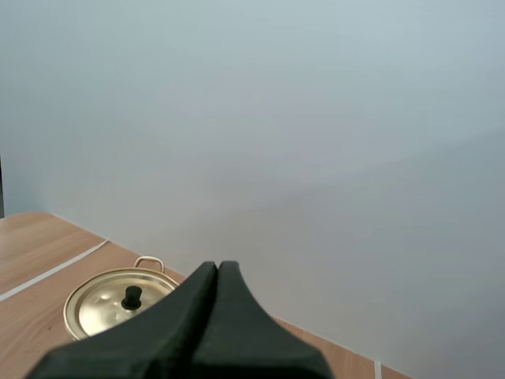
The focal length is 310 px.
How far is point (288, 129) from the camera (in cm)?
50.3
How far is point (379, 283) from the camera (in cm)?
52.3
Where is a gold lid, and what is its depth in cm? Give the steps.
Position in the image: (100, 304)
Edge pixels: (65, 321), (163, 272)
Apparent size = √((163 - 65)² + (321 - 272)²) = 110 px
Real size ≈ 15.8 cm
Distance = focal length × real size / apparent size = 310 × 15.8 / 110 = 44.5 cm
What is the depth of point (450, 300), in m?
0.49
